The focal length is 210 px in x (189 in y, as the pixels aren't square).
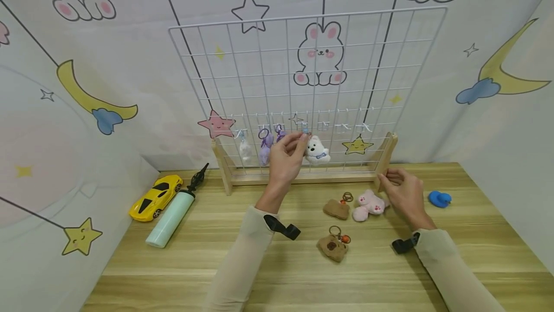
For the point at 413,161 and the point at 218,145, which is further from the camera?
the point at 413,161

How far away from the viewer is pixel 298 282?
46.1 centimetres

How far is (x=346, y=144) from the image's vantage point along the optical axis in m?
0.631

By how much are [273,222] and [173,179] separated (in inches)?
16.55

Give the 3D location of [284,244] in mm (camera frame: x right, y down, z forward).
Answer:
(9, 237, 512)

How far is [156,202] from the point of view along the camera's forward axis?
594 mm

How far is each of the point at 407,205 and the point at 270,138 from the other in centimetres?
36.3

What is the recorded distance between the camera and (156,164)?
0.695 metres

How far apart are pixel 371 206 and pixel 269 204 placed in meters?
0.293

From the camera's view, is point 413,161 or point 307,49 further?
point 413,161

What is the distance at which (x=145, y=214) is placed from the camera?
0.572 metres

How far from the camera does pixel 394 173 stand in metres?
0.571

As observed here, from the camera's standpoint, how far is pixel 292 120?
0.523 m

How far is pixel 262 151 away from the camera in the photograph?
50.2cm

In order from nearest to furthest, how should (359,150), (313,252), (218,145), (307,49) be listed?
1. (307,49)
2. (313,252)
3. (218,145)
4. (359,150)

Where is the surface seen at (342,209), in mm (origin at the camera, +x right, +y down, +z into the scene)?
(164, 158, 565)

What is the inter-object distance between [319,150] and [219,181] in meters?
0.386

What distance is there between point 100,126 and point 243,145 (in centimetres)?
35.0

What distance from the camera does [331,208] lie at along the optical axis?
1.871ft

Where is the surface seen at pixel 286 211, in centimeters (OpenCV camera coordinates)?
(1.6, 17.2, 59.1)

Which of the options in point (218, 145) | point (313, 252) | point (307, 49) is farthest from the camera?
point (218, 145)

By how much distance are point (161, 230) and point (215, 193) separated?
178mm
